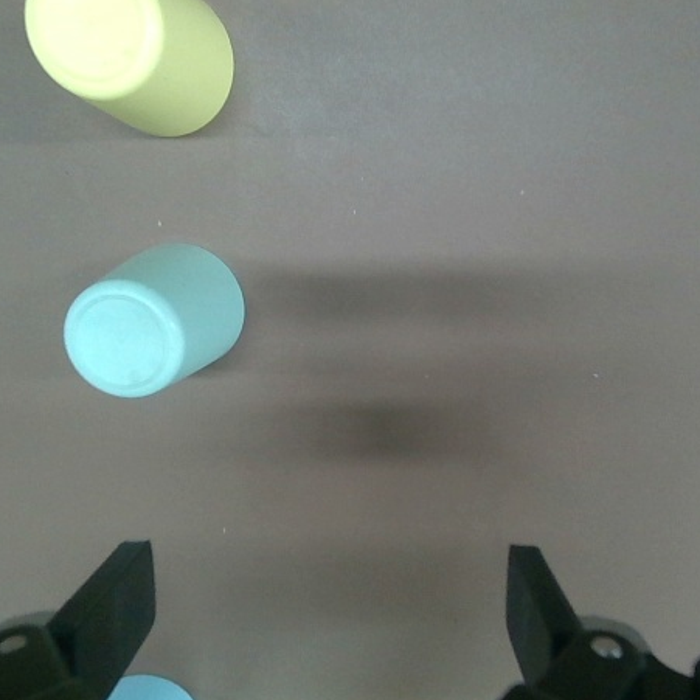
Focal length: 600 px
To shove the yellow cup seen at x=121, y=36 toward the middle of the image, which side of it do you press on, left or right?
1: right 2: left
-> 2: left
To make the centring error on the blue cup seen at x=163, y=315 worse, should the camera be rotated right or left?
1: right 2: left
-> 1: right
